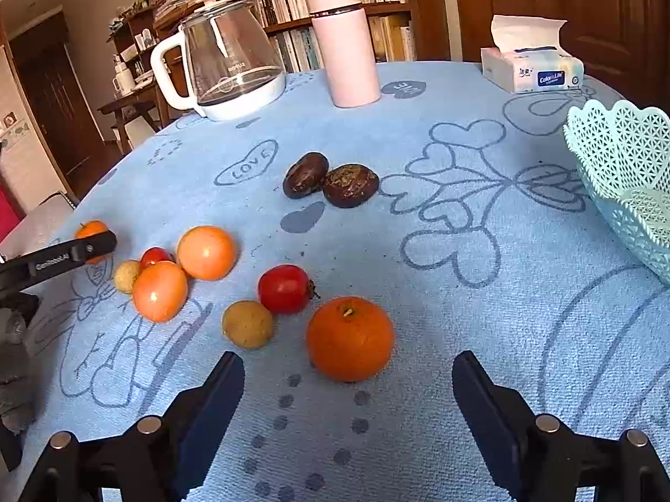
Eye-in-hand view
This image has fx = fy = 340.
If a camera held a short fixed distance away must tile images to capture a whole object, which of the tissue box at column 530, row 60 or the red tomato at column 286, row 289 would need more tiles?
the tissue box

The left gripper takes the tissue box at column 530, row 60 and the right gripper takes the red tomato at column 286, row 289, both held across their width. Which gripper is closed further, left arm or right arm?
right arm

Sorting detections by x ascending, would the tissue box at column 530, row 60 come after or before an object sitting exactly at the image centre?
after

